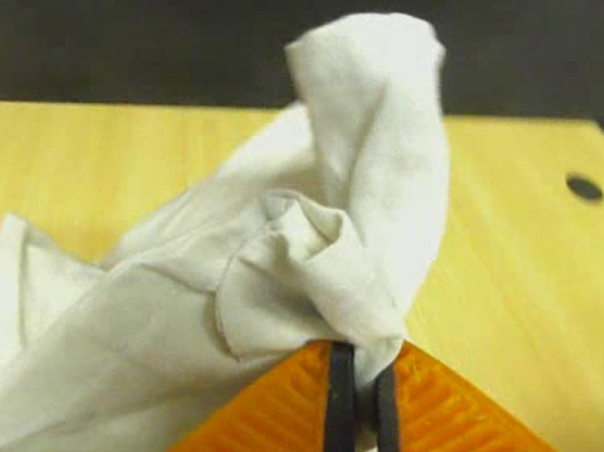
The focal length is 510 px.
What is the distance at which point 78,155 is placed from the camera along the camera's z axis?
45.8 cm

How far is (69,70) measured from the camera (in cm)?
44.3

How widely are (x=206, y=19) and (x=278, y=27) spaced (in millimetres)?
73

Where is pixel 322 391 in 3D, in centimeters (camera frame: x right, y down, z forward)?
(0.4, 4.7, 11.9)

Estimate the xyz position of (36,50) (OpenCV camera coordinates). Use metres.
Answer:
(-0.267, -0.178, 0.413)

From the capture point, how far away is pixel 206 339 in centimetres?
16.3

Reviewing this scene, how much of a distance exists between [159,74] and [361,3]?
0.725 feet

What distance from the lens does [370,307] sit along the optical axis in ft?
0.459

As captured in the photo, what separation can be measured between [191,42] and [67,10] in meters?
0.130

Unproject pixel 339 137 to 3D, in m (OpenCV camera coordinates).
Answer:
(0.012, -0.033, 0.161)

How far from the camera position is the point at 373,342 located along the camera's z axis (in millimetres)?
140

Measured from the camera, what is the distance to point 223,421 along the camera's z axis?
0.347 feet

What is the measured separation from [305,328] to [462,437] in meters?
0.063

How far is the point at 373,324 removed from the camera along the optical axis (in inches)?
5.50

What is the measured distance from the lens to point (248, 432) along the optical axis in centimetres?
10.1

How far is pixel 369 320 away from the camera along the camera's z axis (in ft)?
0.458

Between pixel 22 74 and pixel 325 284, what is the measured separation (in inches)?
17.87
